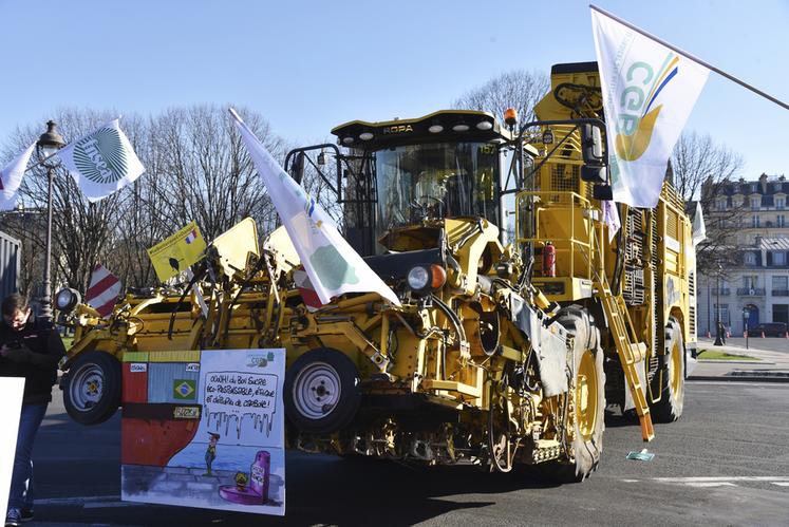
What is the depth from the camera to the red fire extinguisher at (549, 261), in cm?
841.4
